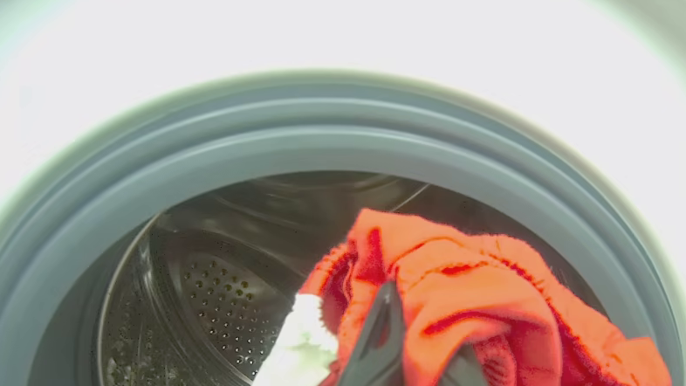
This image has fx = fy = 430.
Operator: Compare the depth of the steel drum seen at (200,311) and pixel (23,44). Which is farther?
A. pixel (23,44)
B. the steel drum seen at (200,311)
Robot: B
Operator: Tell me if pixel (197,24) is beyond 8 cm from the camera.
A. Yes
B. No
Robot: A
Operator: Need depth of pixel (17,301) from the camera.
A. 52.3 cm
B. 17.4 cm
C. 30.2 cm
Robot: B
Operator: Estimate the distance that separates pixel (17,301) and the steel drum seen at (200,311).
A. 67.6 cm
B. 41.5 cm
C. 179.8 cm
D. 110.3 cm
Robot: B
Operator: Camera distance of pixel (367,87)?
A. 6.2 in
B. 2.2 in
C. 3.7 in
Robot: A
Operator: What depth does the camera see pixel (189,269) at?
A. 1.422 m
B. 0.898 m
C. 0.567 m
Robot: C
